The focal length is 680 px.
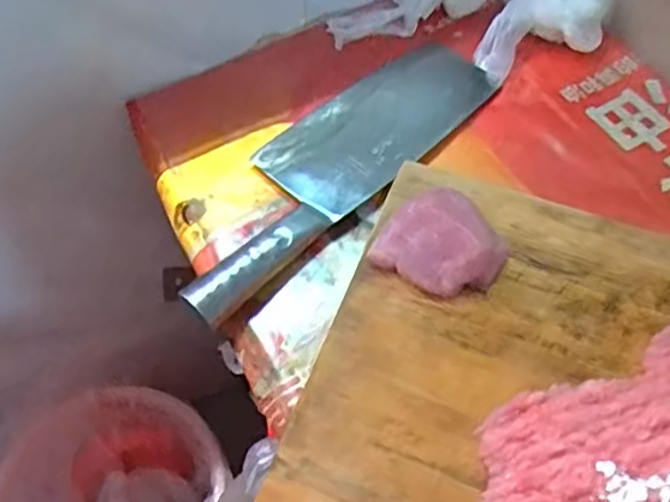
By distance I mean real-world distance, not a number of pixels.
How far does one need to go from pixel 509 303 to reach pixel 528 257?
38 millimetres

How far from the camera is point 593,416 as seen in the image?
0.382m

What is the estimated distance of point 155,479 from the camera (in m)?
0.928

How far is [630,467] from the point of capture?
36.7 centimetres

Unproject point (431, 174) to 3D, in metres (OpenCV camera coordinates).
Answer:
(0.067, -0.053, 0.474)

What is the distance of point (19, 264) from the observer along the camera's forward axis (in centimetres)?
70.6

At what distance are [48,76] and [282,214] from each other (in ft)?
0.834

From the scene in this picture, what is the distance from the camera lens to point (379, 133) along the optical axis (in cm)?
51.5

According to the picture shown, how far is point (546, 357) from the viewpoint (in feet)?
1.359

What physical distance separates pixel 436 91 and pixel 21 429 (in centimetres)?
62.3

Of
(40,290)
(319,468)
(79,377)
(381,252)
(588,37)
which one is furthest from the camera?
(79,377)

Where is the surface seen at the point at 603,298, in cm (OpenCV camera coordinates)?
(17.0, 3.0, 43.3)

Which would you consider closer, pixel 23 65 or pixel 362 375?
pixel 362 375

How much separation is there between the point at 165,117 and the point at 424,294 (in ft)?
0.838

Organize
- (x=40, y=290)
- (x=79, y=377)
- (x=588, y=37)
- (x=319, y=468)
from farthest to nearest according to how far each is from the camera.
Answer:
(x=79, y=377)
(x=40, y=290)
(x=588, y=37)
(x=319, y=468)

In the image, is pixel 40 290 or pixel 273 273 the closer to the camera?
pixel 273 273

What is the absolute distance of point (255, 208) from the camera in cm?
49.7

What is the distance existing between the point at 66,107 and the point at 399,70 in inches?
11.70

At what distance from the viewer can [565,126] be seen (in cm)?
53.5

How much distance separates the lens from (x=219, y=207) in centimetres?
49.8

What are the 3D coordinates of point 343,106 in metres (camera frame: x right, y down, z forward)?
(0.007, -0.113, 0.533)

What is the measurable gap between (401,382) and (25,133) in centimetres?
41.2
